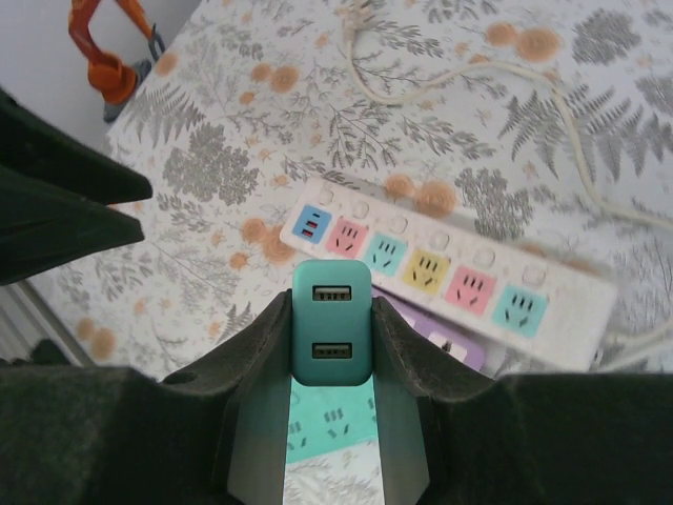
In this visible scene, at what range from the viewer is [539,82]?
1.351 ft

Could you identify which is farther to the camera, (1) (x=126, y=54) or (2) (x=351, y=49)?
(1) (x=126, y=54)

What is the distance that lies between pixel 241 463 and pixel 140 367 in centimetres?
48.4

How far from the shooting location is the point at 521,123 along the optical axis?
40.8cm

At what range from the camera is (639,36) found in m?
0.391

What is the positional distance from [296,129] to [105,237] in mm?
319

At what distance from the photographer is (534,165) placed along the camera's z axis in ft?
1.288

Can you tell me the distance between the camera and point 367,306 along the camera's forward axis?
0.132 m

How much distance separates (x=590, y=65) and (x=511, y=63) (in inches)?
2.86

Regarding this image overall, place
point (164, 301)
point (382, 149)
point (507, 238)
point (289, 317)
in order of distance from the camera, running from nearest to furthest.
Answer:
point (289, 317)
point (507, 238)
point (382, 149)
point (164, 301)

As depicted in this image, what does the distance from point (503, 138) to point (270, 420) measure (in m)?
0.400

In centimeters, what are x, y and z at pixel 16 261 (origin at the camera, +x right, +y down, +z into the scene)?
(-16.9, 0.6, 21.4)

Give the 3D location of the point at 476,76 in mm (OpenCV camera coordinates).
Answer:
(147, -186, 438)

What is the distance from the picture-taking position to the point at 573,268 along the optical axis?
35.8 cm

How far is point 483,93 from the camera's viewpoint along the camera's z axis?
43.0 centimetres

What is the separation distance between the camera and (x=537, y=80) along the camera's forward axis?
41.3cm

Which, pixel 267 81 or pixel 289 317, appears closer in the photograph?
pixel 289 317
